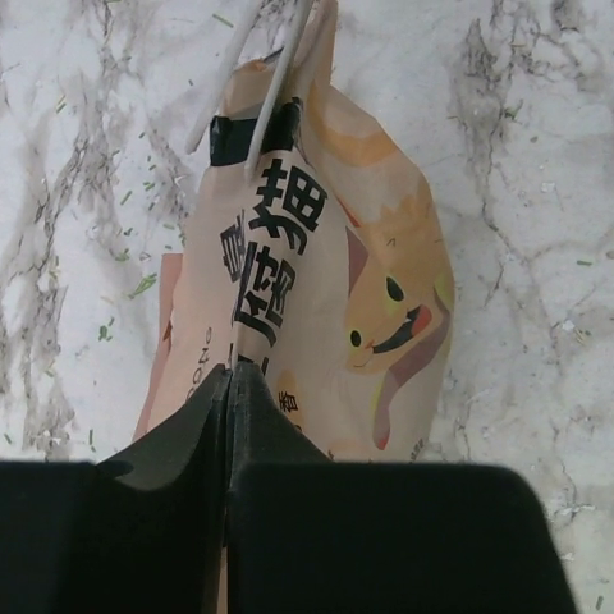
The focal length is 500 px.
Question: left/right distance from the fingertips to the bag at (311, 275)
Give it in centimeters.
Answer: 2.5 cm right

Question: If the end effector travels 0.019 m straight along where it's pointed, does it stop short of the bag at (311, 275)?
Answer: Yes

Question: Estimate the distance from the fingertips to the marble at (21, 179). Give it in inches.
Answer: 12.1 in

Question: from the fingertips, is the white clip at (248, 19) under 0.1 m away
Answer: No

